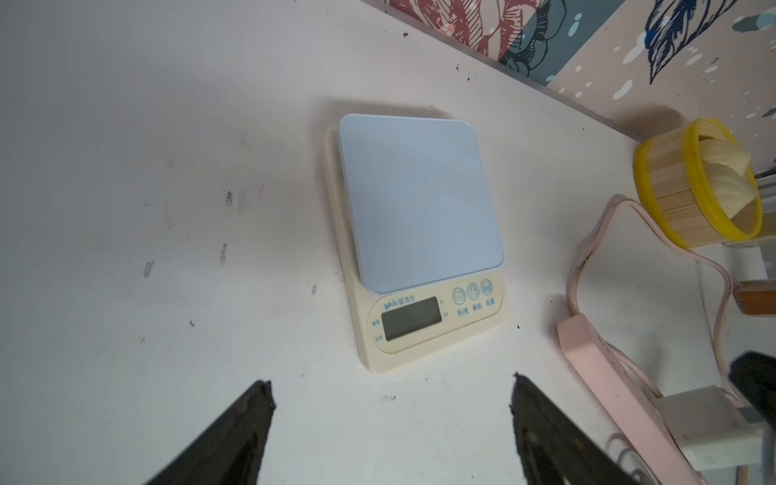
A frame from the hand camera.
The off-center distance of the pink power strip at column 588, row 354 from the gripper centerline is 176 millimeters right.
The sideways correction needed to align the end effector with the scale at column 418, row 238 is 24 millimeters right.
Counting only the direction the gripper points, the scale at column 418, row 238 is ahead of the jaw tips by 116 millimeters.
